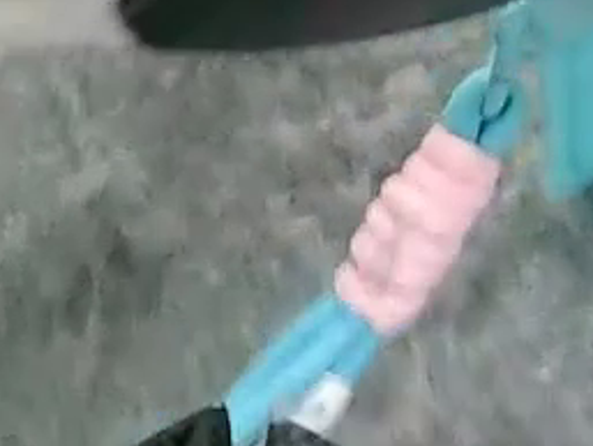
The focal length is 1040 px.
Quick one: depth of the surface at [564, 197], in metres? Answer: 0.22 metres
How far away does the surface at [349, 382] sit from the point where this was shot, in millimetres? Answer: 201 millimetres
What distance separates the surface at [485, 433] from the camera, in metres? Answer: 0.21 metres
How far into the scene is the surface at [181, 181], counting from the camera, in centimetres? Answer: 21 centimetres
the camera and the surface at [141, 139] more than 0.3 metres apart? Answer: no
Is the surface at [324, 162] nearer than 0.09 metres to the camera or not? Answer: no
